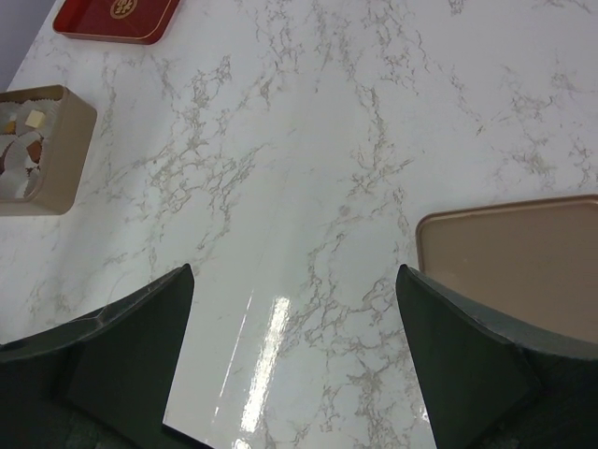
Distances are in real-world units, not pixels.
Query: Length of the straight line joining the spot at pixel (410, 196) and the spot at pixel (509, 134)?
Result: About 0.126 m apart.
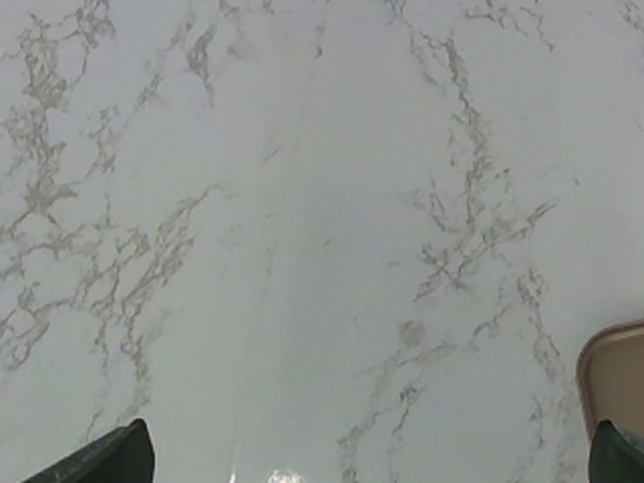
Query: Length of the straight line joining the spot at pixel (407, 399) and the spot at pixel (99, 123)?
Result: About 0.247 m apart.
